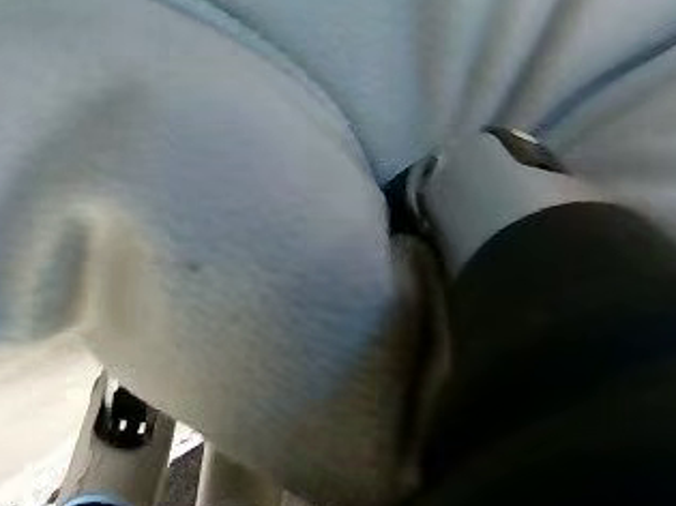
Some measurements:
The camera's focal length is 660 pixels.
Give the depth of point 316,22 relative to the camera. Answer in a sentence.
The camera sees point 316,22 at a depth of 0.091 meters.
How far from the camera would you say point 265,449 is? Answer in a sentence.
The camera sees point 265,449 at a depth of 0.075 meters.
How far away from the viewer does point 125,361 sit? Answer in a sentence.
The distance from the camera to point 125,361 comes out to 0.076 meters.
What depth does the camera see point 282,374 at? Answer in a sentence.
Point 282,374 has a depth from the camera of 0.073 meters.
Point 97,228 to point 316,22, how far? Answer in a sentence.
distance from point 97,228 to point 316,22 is roughly 0.043 meters
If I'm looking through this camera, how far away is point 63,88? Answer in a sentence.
Point 63,88 sits 0.070 meters from the camera.
